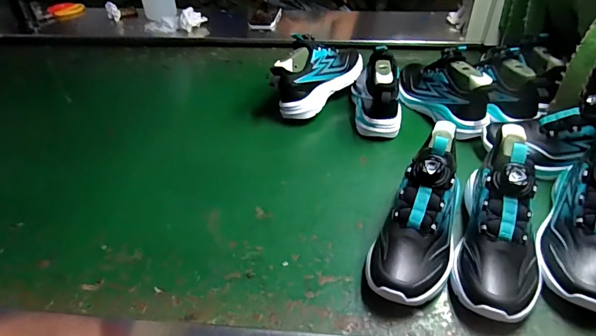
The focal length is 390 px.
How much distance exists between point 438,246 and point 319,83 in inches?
15.97

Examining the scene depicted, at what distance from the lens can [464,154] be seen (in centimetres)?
68.2

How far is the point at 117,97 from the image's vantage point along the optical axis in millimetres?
1132

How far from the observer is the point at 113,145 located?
1.235 meters

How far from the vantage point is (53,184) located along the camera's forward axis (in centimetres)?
128.8

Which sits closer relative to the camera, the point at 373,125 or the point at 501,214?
the point at 501,214

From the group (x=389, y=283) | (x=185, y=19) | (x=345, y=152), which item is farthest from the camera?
(x=185, y=19)

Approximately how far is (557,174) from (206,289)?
1.756ft

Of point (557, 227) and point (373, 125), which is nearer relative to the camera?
point (557, 227)

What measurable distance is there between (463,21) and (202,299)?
35.65 inches

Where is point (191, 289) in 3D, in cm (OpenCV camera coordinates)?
(-13.6, 15.5, 49.8)

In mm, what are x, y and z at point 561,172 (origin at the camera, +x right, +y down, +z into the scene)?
(393, 7, 584)

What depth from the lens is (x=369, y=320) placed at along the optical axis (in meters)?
0.460

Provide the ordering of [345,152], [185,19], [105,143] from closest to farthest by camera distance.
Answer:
1. [345,152]
2. [185,19]
3. [105,143]

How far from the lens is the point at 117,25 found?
1.127m

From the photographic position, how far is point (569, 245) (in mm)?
467

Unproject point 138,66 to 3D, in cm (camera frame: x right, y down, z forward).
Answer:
(-42.7, -27.1, 104.8)

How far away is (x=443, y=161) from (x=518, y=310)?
0.603 ft

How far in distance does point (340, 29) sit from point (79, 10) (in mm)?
808

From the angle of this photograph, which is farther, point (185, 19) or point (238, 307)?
point (185, 19)

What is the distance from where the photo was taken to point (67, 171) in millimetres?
1283

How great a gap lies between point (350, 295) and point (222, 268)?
170 mm

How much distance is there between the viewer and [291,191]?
0.633 m
